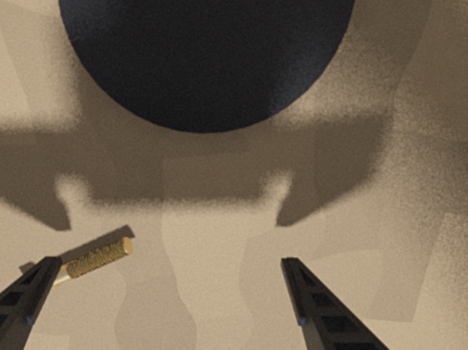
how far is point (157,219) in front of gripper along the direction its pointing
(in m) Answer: 0.015 metres
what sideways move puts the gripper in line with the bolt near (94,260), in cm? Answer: Left by 3.4 centimetres
